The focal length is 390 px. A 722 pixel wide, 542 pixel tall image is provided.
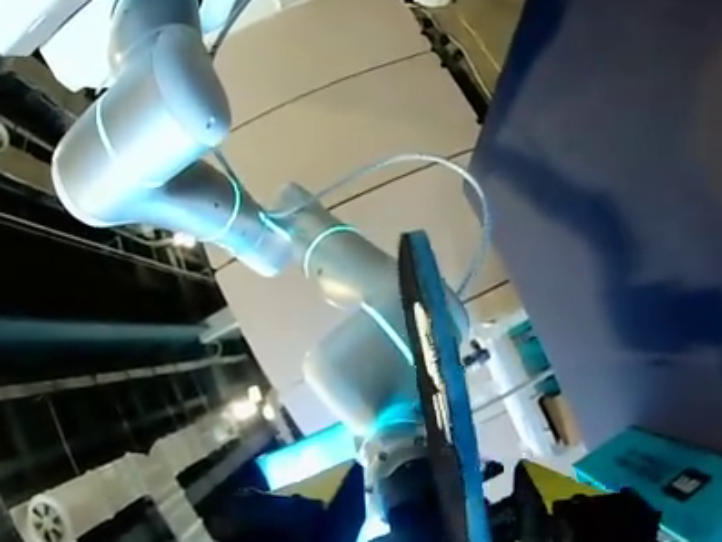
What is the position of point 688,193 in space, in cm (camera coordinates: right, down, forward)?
(30.5, -8.8, 26.6)

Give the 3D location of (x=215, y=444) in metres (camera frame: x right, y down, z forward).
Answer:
(-2.522, 2.709, 5.566)

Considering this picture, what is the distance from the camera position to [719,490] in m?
0.236

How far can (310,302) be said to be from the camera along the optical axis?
2.141m

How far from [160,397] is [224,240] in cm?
560.3

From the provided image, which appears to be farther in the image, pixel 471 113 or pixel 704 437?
pixel 471 113

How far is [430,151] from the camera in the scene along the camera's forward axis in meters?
2.185

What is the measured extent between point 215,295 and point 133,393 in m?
2.910

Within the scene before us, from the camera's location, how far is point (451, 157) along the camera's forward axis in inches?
85.74

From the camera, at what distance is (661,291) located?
14.13 inches

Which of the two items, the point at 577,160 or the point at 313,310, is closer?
the point at 577,160

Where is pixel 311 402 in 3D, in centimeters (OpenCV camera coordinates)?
(-30.7, 75.5, 214.9)

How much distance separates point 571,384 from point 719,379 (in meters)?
0.508

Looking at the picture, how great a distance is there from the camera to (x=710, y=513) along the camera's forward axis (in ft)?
0.709

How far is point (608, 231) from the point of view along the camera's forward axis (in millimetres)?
433

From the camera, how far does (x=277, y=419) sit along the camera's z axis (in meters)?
6.688

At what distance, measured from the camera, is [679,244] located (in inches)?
11.92

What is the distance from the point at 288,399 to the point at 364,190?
1276 millimetres

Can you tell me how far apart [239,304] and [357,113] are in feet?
4.310

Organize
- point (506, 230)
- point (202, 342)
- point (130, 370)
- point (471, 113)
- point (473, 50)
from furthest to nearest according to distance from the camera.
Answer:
point (202, 342) > point (130, 370) > point (471, 113) > point (473, 50) > point (506, 230)

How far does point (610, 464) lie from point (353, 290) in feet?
1.605

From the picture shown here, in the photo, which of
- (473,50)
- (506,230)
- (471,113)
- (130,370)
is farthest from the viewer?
(130,370)
